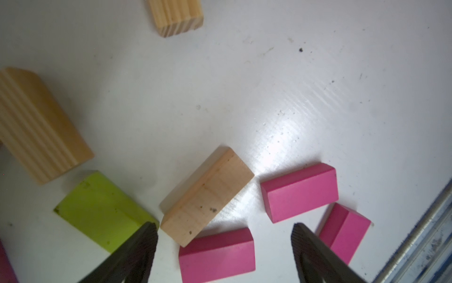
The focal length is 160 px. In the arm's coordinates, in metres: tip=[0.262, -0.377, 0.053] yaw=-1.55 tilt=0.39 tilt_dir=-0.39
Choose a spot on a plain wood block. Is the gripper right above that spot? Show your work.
Plain wood block: pixel (226, 177)
Going straight down, the gripper lands at: (221, 211)
Gap right in the picture ~ 0.004 m
Gap up in the picture ~ 0.024 m
Picture right, in the arm's axes = (cos(yaw), sin(yaw)) = (cos(-1.55), sin(-1.55)) = (0.021, -1.000)
Picture up, in the arm's axes = (-sin(yaw), cos(yaw)) = (1.000, 0.021)
Move = gap right * picture right + gap up * picture up = 0.004 * (0.021, -1.000) + 0.024 * (1.000, 0.021) = (0.024, -0.003) m
New position = tip + move = (0.262, -0.377) + (0.024, -0.003) = (0.286, -0.380) m
Distance to move = sqrt(0.024**2 + (-0.003)**2) = 0.024 m
Lined up (within 0.02 m)? 0.024 >= 0.02, so no
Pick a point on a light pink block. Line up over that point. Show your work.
Light pink block: pixel (217, 256)
Going straight down, the gripper lands at: (221, 211)
Gap right in the picture ~ -0.003 m
Gap up in the picture ~ -0.035 m
Picture right, in the arm's axes = (cos(yaw), sin(yaw)) = (cos(-1.55), sin(-1.55)) = (0.021, -1.000)
Picture up, in the arm's axes = (-sin(yaw), cos(yaw)) = (1.000, 0.021)
Move = gap right * picture right + gap up * picture up = -0.003 * (0.021, -1.000) + (-0.035) * (1.000, 0.021) = (-0.035, 0.002) m
New position = tip + move = (0.262, -0.377) + (-0.035, 0.002) = (0.227, -0.375) m
Distance to move = sqrt((-0.035)**2 + 0.002**2) = 0.035 m
Lined up before moving (within 0.02 m)? 0.035 >= 0.02, so no
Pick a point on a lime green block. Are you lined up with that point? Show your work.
Lime green block: pixel (96, 207)
Going straight down, the gripper lands at: (221, 211)
Gap right in the picture ~ -0.082 m
Gap up in the picture ~ 0.008 m
Picture right, in the arm's axes = (cos(yaw), sin(yaw)) = (cos(-1.55), sin(-1.55)) = (0.021, -1.000)
Picture up, in the arm's axes = (-sin(yaw), cos(yaw)) = (1.000, 0.021)
Move = gap right * picture right + gap up * picture up = -0.082 * (0.021, -1.000) + 0.008 * (1.000, 0.021) = (0.006, 0.082) m
New position = tip + move = (0.262, -0.377) + (0.006, 0.082) = (0.268, -0.295) m
Distance to move = sqrt(0.006**2 + 0.082**2) = 0.082 m
Lined up (within 0.02 m)? 0.082 >= 0.02, so no
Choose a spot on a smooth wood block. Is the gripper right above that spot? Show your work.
Smooth wood block: pixel (40, 136)
Going straight down, the gripper lands at: (221, 211)
Gap right in the picture ~ -0.105 m
Gap up in the picture ~ 0.053 m
Picture right, in the arm's axes = (cos(yaw), sin(yaw)) = (cos(-1.55), sin(-1.55)) = (0.021, -1.000)
Picture up, in the arm's axes = (-sin(yaw), cos(yaw)) = (1.000, 0.021)
Move = gap right * picture right + gap up * picture up = -0.105 * (0.021, -1.000) + 0.053 * (1.000, 0.021) = (0.051, 0.106) m
New position = tip + move = (0.262, -0.377) + (0.051, 0.106) = (0.313, -0.271) m
Distance to move = sqrt(0.051**2 + 0.106**2) = 0.118 m
Lined up (within 0.02 m)? 0.118 >= 0.02, so no
